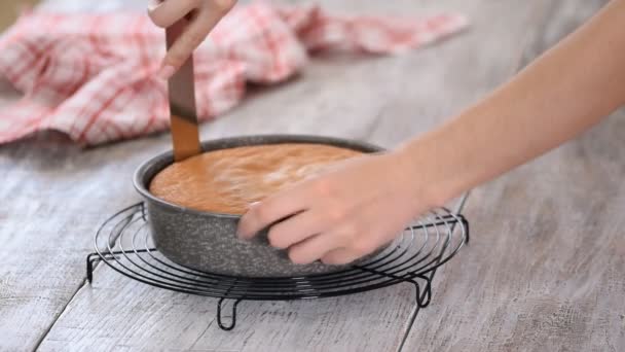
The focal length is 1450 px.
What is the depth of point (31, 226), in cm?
133.5
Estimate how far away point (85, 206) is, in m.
1.386
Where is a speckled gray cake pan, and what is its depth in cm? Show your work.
Position in the image: (218, 227)
Endpoints: (150, 227), (380, 149)
Span in pixels = sqrt((380 - 150)^2 + (227 - 149)^2) = 243 px
True span ≈ 19.4 cm
Distance = focal length * true span / span in pixels = 1450 * 19.4 / 243 = 115.8 cm
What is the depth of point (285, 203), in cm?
106.2
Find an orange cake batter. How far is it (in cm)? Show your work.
Position in the image: (241, 174)
Endpoints: (152, 192), (358, 151)
Span in pixels = sqrt((358 - 152)^2 + (192 - 151)^2) = 210 px
True span ≈ 18.1 cm
Distance = focal length * true span / span in pixels = 1450 * 18.1 / 210 = 125.0 cm
